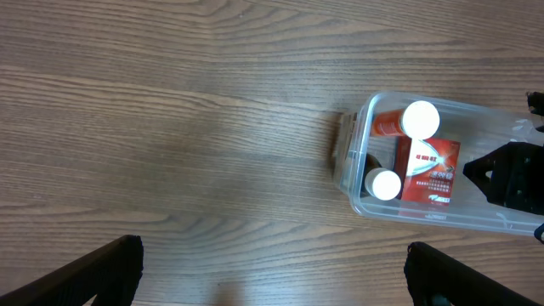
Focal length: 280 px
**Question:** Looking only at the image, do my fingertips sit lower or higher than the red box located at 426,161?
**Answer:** Lower.

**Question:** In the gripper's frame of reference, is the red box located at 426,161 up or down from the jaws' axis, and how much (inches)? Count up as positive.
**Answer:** -3.6

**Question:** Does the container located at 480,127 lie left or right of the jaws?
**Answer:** right

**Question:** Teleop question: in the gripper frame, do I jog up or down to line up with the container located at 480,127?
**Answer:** down

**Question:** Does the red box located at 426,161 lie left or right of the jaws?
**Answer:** right

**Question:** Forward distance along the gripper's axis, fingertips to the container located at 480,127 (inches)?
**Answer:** 12.2

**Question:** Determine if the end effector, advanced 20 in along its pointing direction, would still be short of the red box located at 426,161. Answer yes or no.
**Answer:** No.

